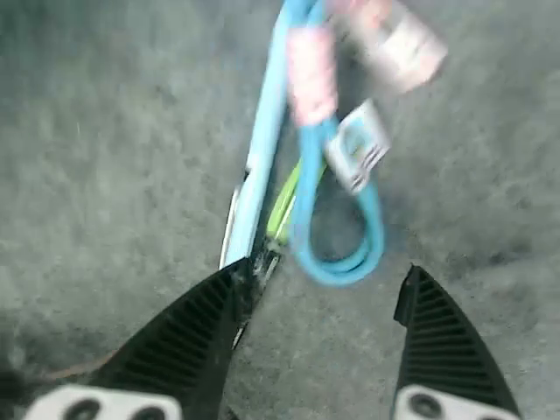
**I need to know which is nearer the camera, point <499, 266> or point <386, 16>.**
point <386, 16>

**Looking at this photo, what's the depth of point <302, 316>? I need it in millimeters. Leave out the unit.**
199

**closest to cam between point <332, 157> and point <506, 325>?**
point <332, 157>

